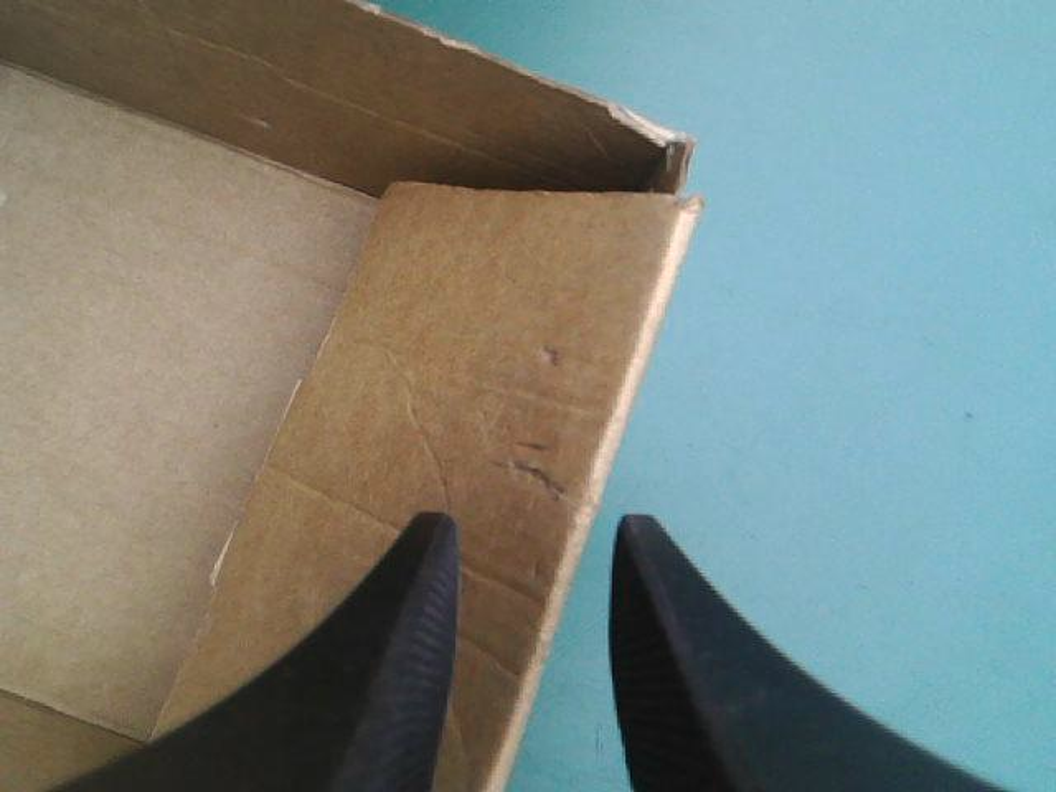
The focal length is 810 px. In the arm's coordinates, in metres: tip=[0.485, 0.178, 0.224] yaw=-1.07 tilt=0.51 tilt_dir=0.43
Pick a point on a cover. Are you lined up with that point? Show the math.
Cover: pixel (495, 355)
Spot straight below the gripper: (534, 570)
Error right in the picture ≈ -0.006 m
Error up in the picture ≈ 0.037 m
Picture right, in the arm's axes = (cos(yaw), sin(yaw)) = (cos(-1.07), sin(-1.07)) = (0.480, -0.877)
Picture up, in the arm's axes = (-sin(yaw), cos(yaw)) = (0.877, 0.480)
Move = error right × picture right + error up × picture up = -0.006 × (0.480, -0.877) + 0.037 × (0.877, 0.480) = (0.030, 0.023) m
New position = tip + move = (0.485, 0.178) + (0.030, 0.023) = (0.515, 0.201) m
Length of the move = √(0.030² + 0.023²) = 0.038 m
Lined up (within 0.02 m)? 0.038 ≥ 0.02, so no
